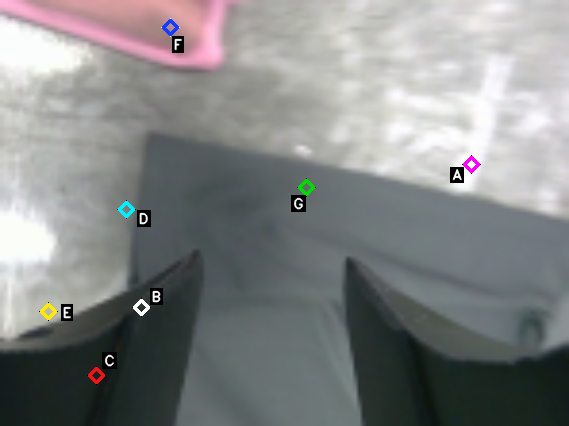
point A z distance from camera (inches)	11.7
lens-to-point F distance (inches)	5.8
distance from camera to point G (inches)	9.5
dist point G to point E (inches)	6.1
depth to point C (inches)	2.8
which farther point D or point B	point D
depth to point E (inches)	7.8
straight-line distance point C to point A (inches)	11.6
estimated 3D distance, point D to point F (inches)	3.7
